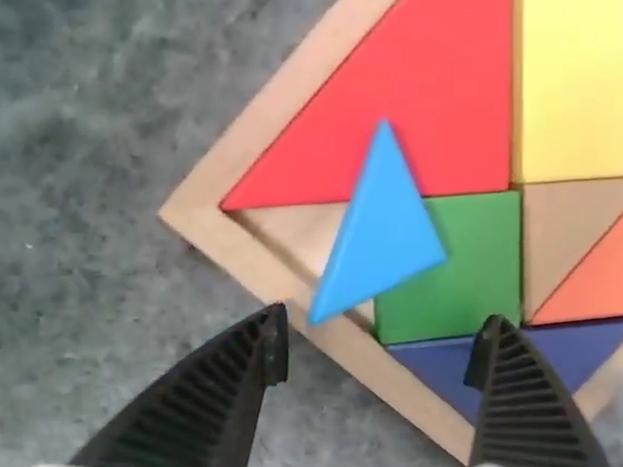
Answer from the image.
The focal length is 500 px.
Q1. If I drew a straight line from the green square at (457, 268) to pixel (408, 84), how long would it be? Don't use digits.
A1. Five centimetres

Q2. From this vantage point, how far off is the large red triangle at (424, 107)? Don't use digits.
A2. Twelve centimetres

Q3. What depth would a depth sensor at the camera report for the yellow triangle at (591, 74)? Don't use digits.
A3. Twelve centimetres

